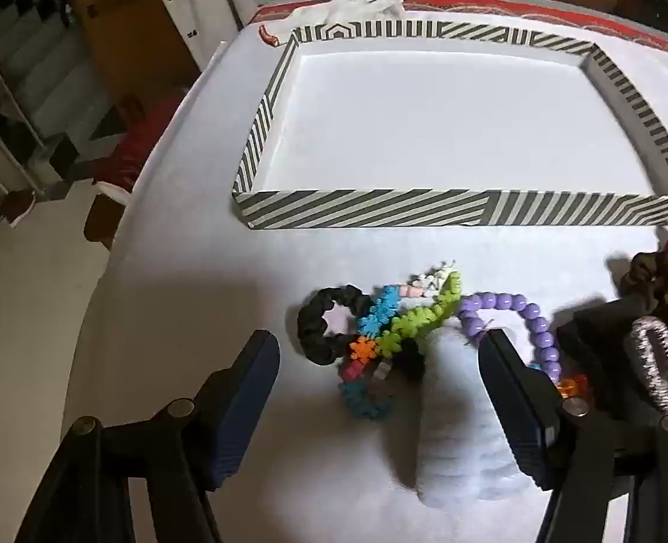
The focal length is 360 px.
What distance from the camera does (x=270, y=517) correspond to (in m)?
0.152

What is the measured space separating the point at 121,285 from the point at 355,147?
201 millimetres

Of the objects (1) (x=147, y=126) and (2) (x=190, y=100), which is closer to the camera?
(2) (x=190, y=100)

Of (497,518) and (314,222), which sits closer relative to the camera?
(497,518)

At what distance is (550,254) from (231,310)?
0.198 metres

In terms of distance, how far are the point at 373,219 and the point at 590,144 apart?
0.203m

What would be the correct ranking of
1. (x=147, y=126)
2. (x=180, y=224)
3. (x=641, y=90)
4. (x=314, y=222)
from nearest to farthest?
(x=314, y=222) < (x=180, y=224) < (x=641, y=90) < (x=147, y=126)

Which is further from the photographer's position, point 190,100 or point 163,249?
point 190,100

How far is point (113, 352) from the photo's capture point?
0.677ft

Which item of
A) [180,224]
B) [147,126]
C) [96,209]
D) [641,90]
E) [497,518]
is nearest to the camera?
[497,518]

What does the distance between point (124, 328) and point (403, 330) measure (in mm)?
181

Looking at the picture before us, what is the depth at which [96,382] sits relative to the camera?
19.8 cm

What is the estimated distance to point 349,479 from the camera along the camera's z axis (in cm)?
15.7

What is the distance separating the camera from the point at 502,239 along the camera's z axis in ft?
0.674

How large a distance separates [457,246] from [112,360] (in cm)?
23.6

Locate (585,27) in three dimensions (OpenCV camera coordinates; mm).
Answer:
(364, -359, 345)

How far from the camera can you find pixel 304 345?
6.79 inches

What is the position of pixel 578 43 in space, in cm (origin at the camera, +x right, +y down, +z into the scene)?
(25.3, -24.1, 26.0)

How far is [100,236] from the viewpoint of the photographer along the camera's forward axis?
73.6 cm

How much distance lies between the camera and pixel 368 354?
172 mm

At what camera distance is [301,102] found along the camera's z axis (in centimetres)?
29.1

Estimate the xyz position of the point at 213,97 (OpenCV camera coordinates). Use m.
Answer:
(-0.127, -0.172, 0.323)

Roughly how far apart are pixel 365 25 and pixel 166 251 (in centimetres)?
27.7
